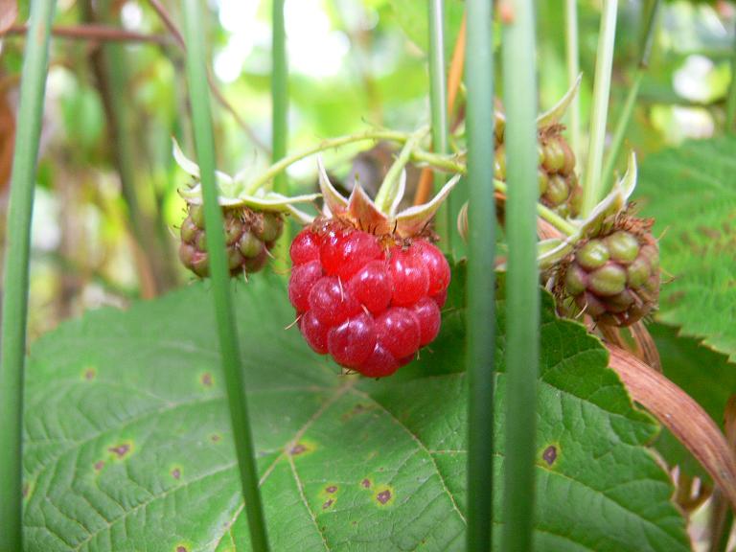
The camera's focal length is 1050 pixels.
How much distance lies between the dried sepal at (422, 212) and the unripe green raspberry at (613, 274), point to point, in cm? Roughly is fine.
2 cm
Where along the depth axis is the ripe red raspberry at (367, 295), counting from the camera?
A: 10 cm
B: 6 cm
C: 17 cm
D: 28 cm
A: 10 cm
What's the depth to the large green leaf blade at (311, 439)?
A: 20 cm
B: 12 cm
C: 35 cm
B: 12 cm
